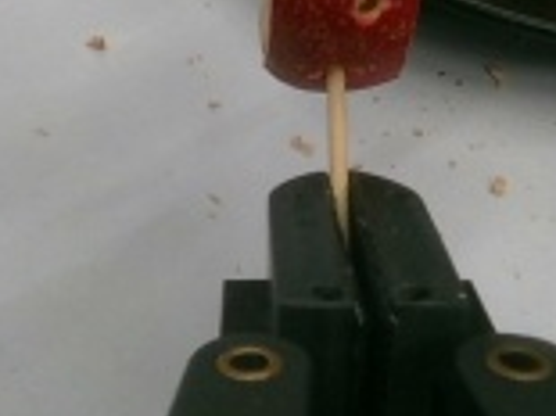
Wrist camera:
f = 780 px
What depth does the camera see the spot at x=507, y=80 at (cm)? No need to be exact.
~19 centimeters

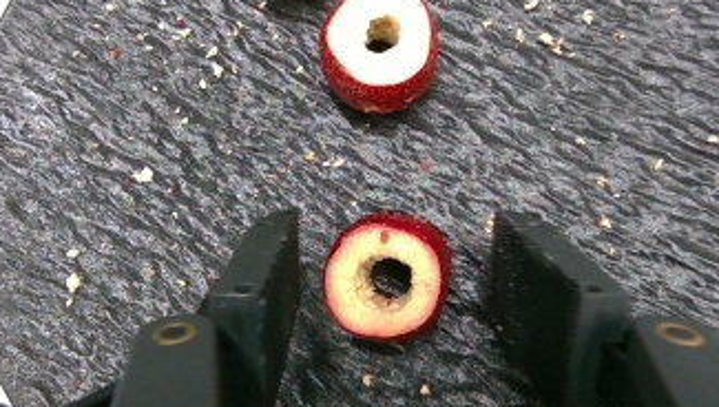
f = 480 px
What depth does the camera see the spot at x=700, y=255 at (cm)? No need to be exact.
~11 centimeters

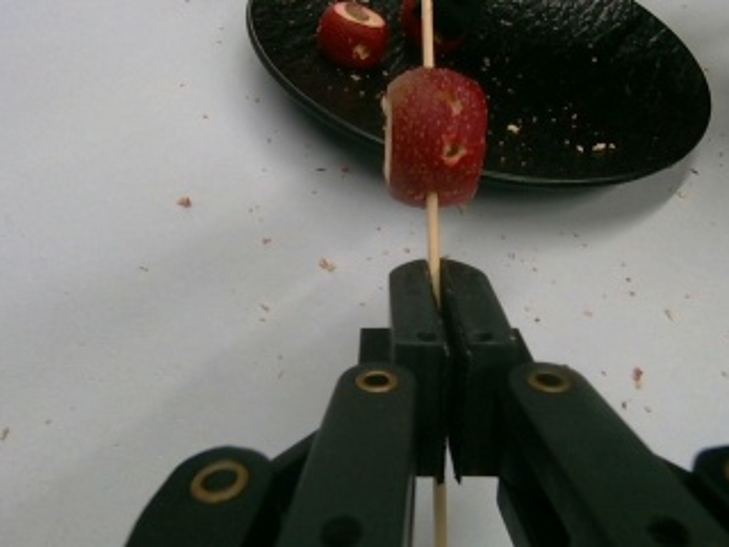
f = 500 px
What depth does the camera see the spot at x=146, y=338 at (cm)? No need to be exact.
~14 centimeters

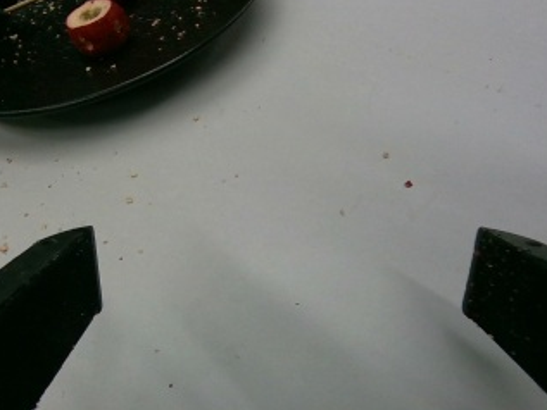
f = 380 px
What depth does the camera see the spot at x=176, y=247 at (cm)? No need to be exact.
~13 centimeters

